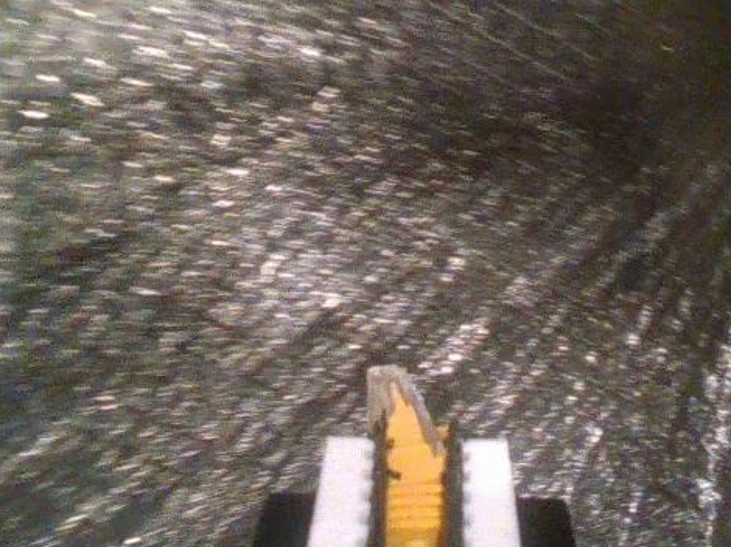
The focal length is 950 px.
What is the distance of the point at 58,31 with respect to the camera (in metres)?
0.24

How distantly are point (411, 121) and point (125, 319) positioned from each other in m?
0.09

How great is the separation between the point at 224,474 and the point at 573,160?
131 mm

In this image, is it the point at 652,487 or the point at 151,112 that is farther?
the point at 652,487

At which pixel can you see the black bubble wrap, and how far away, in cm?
(229, 199), 25.3 cm

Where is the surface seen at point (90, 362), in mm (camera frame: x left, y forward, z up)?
(69, 247, -23)

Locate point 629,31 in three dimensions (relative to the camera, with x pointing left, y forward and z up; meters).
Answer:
(-0.077, 0.273, 0.071)

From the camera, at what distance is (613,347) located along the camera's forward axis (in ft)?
0.90

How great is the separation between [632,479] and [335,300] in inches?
4.06

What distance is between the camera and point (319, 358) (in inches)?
10.16

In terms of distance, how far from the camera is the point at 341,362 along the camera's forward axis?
0.850 ft

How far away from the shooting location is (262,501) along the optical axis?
25.6 centimetres

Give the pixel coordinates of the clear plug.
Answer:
(391,395)

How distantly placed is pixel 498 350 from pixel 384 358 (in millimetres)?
33

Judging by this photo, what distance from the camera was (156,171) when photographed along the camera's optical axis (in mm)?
249

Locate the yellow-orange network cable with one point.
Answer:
[409,487]

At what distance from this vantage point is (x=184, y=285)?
0.25 m

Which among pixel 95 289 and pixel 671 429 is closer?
pixel 95 289

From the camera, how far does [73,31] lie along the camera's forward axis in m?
0.24
